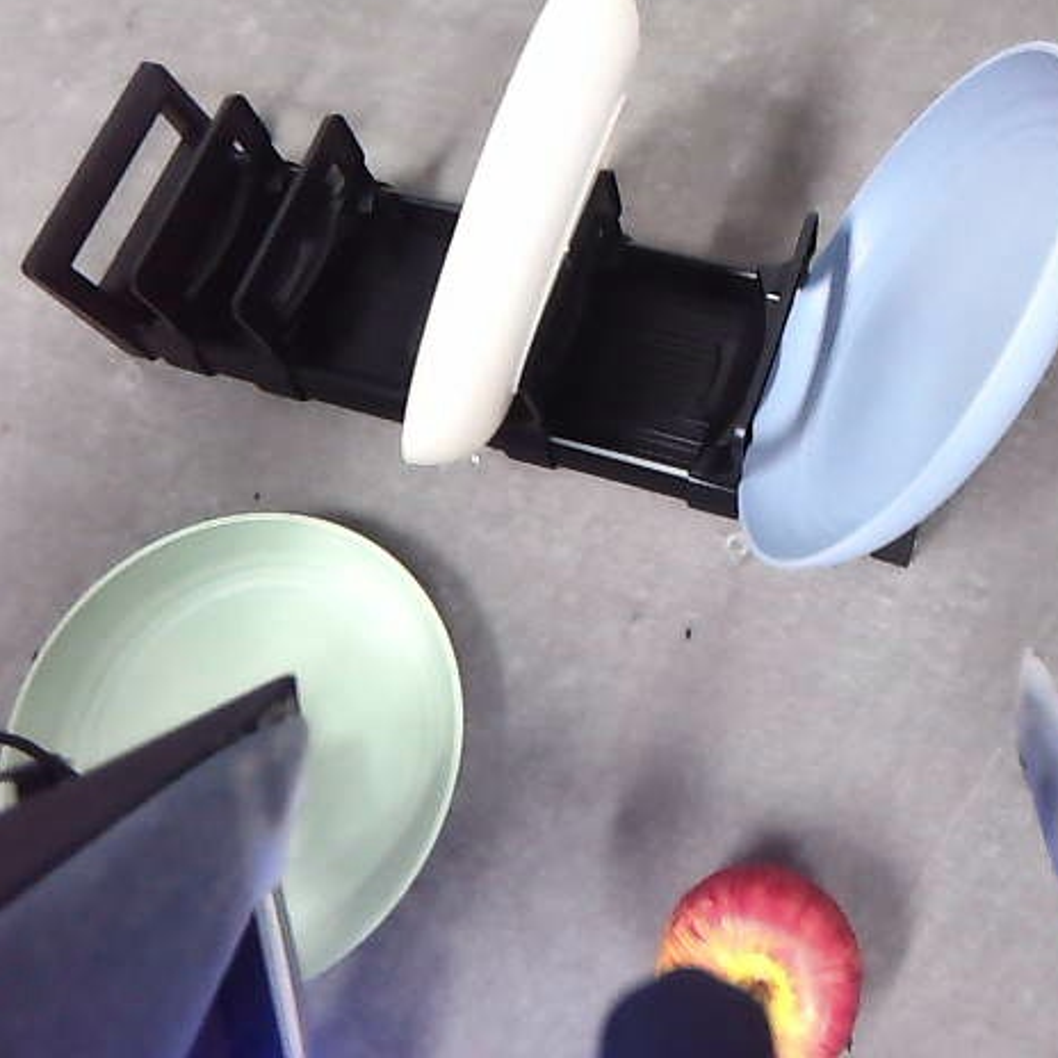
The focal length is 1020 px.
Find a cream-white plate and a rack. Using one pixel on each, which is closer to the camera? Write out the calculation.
Cream-white plate: at (523, 204), depth ≈ 30.1 cm
Rack: at (270, 263), depth ≈ 44.6 cm
Depths: 30.1 < 44.6
Answer: cream-white plate
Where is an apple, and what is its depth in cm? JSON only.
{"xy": [762, 933], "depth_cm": 33.7}
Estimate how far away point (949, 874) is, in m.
0.396
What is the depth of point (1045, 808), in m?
0.120
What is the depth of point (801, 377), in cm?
43.5
